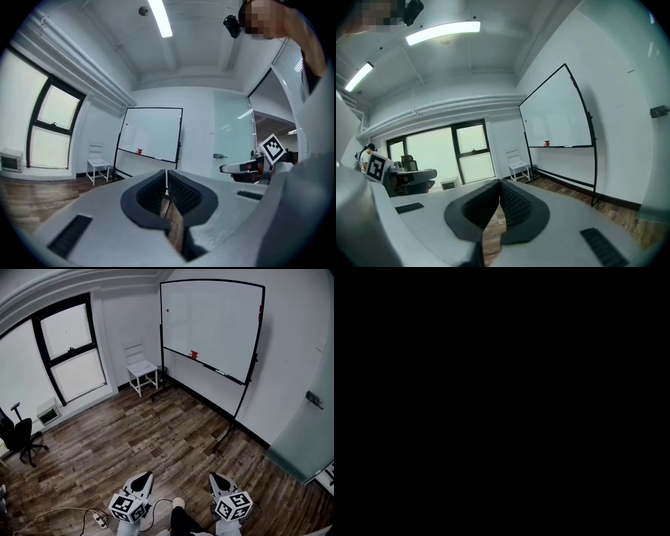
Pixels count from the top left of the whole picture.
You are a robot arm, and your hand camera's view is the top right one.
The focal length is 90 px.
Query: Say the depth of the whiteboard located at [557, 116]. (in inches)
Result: Roughly 39 inches.
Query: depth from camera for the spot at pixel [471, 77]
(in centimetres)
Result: Roughly 217 centimetres.
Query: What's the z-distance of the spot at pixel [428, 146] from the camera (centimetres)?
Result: Roughly 199 centimetres.
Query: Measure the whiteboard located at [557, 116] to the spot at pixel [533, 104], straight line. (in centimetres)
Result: Roughly 51 centimetres.
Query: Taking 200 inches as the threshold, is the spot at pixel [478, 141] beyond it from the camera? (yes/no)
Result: No.
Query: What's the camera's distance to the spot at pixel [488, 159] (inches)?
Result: Roughly 93 inches.
